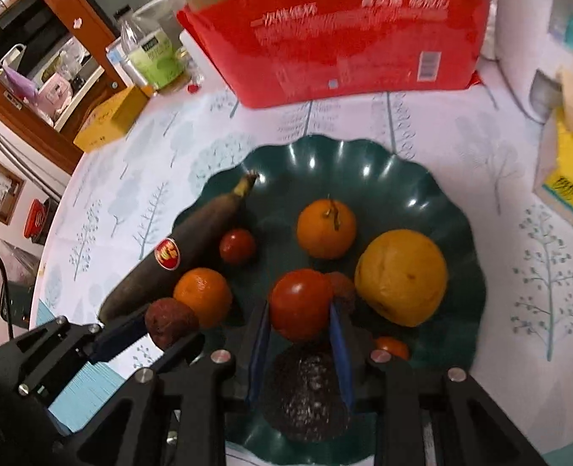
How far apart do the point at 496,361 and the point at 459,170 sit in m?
0.15

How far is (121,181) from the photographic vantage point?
319mm

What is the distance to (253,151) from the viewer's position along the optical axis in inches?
8.26

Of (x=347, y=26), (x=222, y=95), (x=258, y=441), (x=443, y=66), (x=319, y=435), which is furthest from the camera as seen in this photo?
(x=222, y=95)

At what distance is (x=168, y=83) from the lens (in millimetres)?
354

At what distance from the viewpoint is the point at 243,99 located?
0.869 ft

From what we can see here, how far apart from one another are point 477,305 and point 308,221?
4.73 inches

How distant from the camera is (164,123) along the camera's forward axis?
0.34 meters

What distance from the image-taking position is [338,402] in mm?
98

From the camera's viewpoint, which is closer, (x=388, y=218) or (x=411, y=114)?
(x=388, y=218)

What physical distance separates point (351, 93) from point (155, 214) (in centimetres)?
25.1

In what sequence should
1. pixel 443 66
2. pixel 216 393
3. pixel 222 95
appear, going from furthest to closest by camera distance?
pixel 222 95, pixel 443 66, pixel 216 393

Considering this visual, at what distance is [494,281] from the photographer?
13.9cm

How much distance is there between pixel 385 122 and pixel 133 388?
26.3cm

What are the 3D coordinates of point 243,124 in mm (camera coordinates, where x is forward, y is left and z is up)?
(274, 50, 124)

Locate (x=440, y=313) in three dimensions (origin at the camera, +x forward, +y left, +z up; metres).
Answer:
(0.133, -0.095, -0.050)

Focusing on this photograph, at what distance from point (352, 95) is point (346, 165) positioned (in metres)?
0.11

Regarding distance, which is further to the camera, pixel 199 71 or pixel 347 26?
pixel 199 71

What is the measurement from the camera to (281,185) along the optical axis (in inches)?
8.19

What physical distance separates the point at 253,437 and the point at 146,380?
118mm

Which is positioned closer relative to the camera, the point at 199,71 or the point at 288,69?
the point at 288,69

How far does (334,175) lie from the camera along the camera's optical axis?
195 mm

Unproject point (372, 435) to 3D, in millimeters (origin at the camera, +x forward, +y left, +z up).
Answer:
(113, -50, -122)
